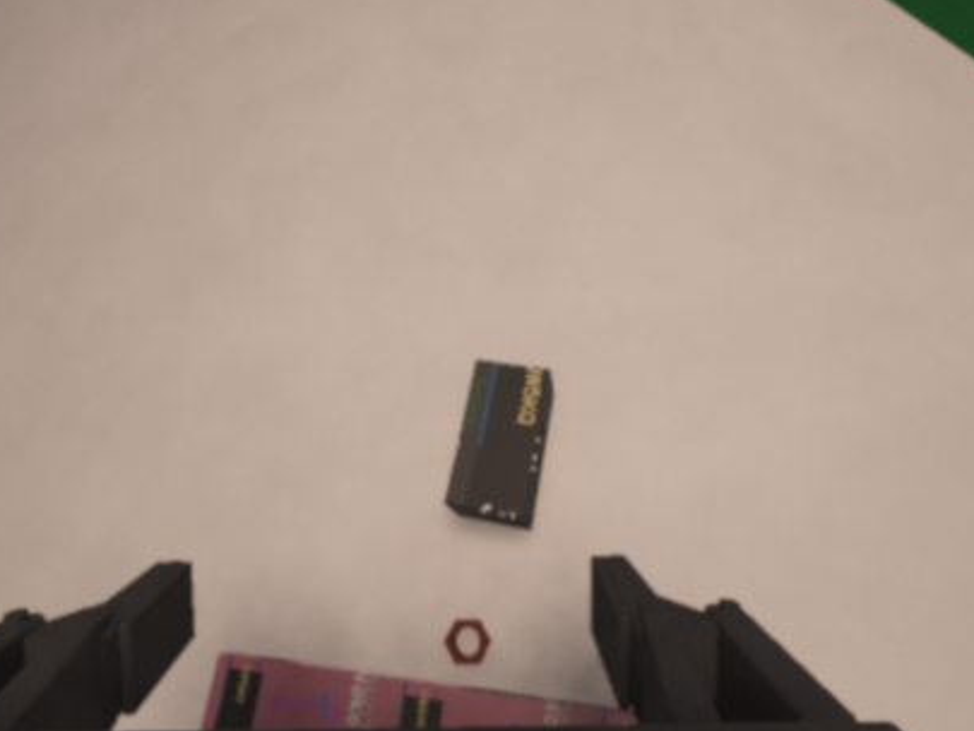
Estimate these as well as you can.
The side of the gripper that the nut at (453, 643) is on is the right.
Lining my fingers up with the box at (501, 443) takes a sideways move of 3.4 cm right.
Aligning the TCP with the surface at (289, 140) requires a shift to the left.
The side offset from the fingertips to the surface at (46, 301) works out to 23.5 cm left.
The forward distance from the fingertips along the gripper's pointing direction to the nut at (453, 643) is 8.1 cm.
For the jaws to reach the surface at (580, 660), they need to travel 6.5 cm right, 6.7 cm down and 7.8 cm forward.
